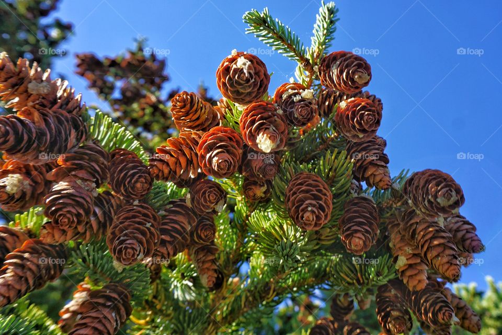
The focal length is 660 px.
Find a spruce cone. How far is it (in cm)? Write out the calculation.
Position in the image: (432, 243)
Edges: (404, 212), (459, 275)
Apparent size = sqrt((459 - 404)^2 + (275 - 212)^2) = 84 px
Physical size ≈ 5.0 cm
Distance from the camera = focal length * physical size / apparent size = 660 * 5.0 / 84 = 39.3 cm
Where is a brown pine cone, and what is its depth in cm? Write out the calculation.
Position in the image: (407, 258)
Edges: (389, 218), (421, 289)
Apparent size = sqrt((421 - 389)^2 + (289 - 218)^2) = 78 px
Physical size ≈ 4.8 cm
Distance from the camera = focal length * physical size / apparent size = 660 * 4.8 / 78 = 40.6 cm
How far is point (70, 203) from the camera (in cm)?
37.9
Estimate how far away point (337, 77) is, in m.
0.422
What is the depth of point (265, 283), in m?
0.480
